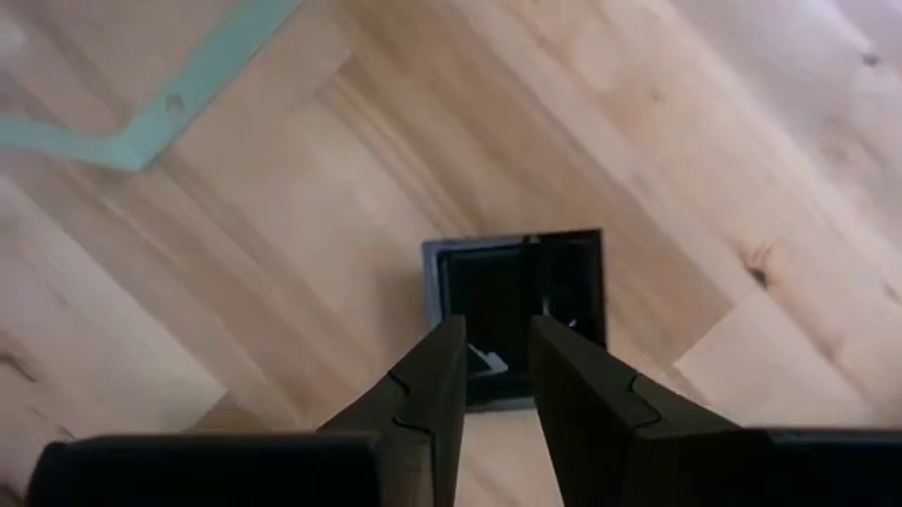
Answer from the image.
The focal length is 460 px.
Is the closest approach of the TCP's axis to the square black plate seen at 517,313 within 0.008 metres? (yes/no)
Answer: no
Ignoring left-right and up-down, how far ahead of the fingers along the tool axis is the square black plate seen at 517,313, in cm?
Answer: roughly 4.3 centimetres
